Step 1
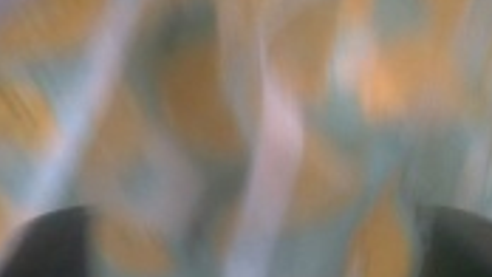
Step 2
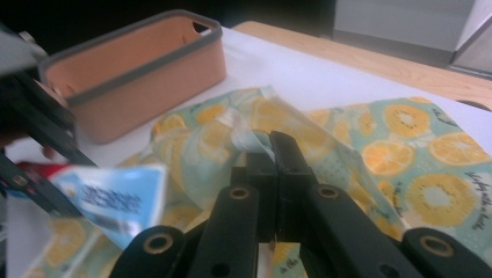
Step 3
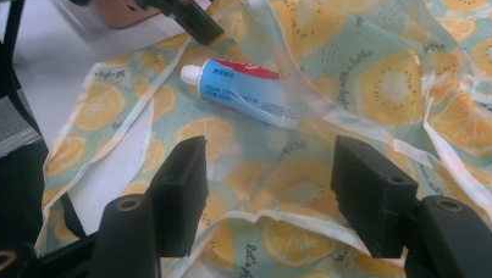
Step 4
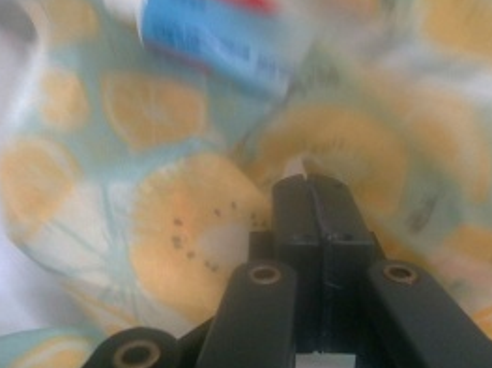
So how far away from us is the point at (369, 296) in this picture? 0.069 m
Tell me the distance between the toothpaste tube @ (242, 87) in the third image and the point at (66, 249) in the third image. 0.159 m
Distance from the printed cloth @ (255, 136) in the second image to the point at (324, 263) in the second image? 0.061 m
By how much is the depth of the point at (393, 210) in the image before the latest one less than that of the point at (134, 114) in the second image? 0.293 m
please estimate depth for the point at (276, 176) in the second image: 0.082 m
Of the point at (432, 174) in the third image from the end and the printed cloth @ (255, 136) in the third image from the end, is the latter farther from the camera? no
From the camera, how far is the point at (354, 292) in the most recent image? 0.079 m
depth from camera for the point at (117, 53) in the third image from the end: 0.489 m
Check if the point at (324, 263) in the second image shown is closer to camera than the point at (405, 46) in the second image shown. yes
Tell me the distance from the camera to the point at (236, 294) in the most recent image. 0.068 m
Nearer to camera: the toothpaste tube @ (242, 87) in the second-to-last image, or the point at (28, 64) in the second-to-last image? the toothpaste tube @ (242, 87) in the second-to-last image
